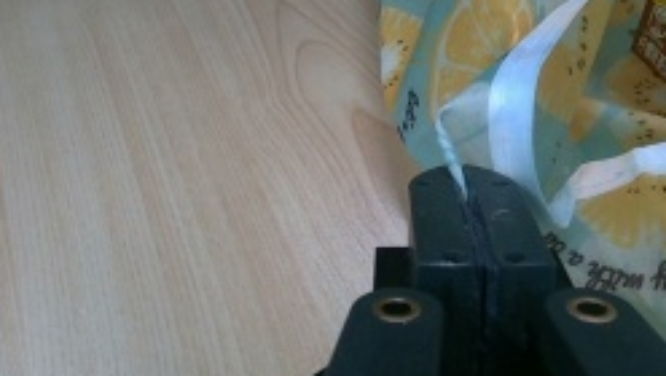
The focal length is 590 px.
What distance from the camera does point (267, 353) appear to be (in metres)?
0.165

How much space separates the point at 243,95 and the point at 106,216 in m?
0.063

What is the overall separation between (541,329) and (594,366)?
1.1 cm

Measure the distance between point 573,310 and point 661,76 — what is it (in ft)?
0.505

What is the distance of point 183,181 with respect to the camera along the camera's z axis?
0.204 m

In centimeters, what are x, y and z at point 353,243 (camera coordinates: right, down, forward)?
(0.7, 1.7, 17.9)

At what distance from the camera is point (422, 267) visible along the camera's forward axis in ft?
0.252

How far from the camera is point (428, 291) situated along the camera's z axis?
7.8 cm

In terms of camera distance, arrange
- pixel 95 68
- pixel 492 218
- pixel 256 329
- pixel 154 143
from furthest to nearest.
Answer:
pixel 95 68, pixel 154 143, pixel 256 329, pixel 492 218

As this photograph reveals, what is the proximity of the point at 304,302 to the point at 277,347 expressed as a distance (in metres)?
0.015

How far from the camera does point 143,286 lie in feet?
0.603

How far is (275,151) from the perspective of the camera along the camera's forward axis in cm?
20.4

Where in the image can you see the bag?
[506, 14]

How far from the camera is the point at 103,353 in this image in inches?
6.86

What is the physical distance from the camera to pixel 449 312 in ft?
0.254

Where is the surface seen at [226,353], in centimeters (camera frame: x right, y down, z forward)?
(-2.9, 4.6, 16.7)

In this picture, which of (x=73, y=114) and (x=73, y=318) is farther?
(x=73, y=114)

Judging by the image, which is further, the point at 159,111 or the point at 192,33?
the point at 192,33
